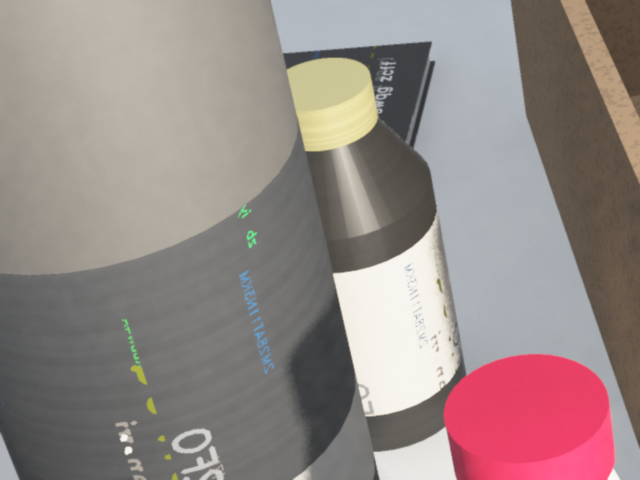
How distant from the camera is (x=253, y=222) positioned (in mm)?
335

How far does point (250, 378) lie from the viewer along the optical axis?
349 millimetres

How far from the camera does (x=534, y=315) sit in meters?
0.535

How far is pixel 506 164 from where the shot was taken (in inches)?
24.24

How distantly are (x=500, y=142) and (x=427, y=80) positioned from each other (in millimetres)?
64

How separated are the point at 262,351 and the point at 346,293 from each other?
0.113 metres

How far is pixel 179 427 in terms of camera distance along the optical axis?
348mm

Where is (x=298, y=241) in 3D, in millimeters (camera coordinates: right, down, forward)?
(-5, 0, 352)

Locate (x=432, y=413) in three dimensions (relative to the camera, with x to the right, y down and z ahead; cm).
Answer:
(3.5, 5.4, 49.1)

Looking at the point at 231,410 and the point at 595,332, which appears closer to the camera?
the point at 231,410

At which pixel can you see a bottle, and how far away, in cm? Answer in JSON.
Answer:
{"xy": [381, 252], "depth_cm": 45.4}

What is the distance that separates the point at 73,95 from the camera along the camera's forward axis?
30.1cm

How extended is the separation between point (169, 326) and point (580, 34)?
16.5 centimetres

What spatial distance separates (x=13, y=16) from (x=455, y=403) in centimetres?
10.8

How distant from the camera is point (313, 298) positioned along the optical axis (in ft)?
1.185

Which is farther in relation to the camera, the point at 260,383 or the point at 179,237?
the point at 260,383

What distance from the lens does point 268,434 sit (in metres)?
0.359

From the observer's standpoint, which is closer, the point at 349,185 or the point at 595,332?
the point at 349,185
